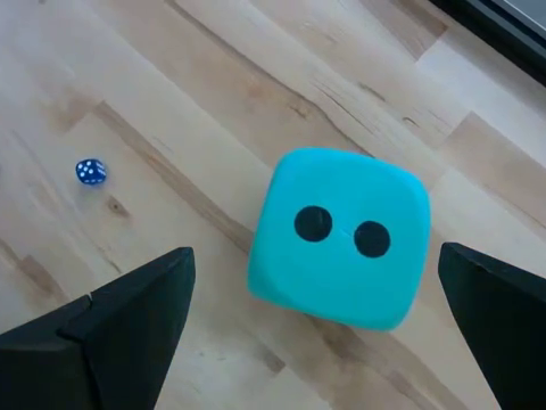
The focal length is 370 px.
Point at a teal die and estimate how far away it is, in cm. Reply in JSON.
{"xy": [338, 240], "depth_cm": 17.2}
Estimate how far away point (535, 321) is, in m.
0.07
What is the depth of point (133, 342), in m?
0.07
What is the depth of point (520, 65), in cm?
27.7
